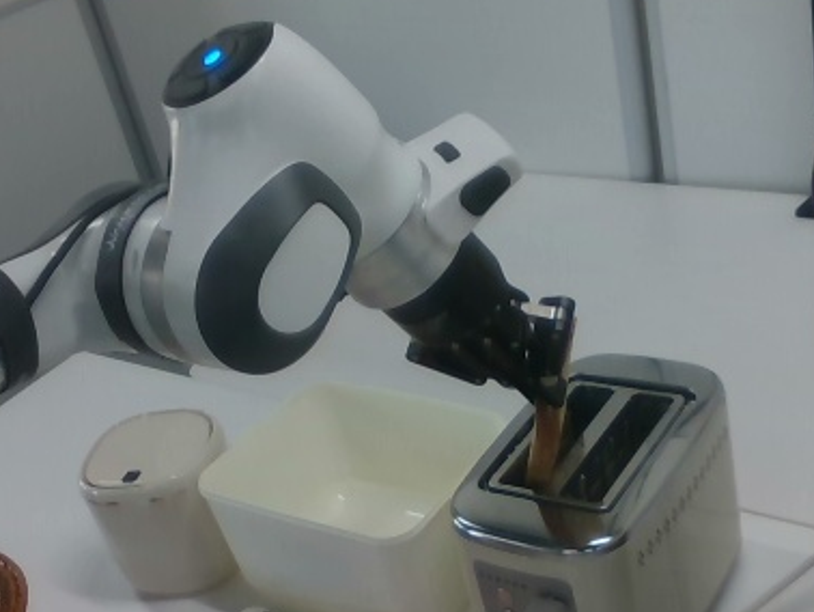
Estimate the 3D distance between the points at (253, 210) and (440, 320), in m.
0.173
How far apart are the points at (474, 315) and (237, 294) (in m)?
0.194
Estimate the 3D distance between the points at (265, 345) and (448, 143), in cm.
18.7
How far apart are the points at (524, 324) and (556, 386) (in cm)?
8.3
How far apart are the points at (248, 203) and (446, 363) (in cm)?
26.3
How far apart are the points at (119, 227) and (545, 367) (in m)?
0.301
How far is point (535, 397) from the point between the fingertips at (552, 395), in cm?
1.7
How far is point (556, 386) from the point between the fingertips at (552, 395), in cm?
2.7
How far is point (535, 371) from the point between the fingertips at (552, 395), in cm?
5.4
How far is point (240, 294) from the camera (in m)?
0.654
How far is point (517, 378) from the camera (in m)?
0.897
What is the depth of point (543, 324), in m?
0.831
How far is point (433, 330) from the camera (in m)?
0.804
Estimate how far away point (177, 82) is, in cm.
67.9
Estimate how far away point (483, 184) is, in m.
0.754
